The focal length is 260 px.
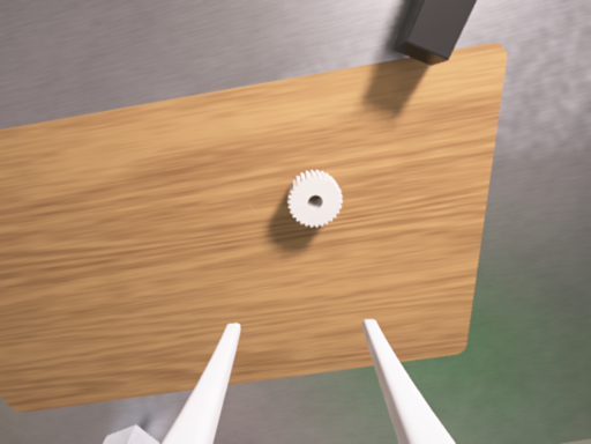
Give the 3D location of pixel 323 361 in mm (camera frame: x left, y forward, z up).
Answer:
(-30, 282, -150)

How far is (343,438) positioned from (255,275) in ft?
0.896

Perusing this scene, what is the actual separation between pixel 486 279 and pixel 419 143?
15.1 cm

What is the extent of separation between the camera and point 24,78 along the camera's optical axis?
0.172 m

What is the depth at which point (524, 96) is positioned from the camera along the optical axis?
18.4cm

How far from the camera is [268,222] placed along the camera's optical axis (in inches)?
8.51

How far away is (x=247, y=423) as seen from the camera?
1.058ft

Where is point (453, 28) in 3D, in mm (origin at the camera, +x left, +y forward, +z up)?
(-89, 148, 109)

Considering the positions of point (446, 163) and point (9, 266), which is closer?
point (446, 163)

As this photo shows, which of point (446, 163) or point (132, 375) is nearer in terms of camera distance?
point (446, 163)

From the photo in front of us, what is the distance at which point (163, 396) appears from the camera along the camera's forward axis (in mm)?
298

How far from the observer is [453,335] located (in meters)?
0.272

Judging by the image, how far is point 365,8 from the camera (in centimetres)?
16.2

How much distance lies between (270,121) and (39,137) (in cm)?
16.4

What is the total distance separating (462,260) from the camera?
236 mm

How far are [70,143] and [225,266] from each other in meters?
0.144
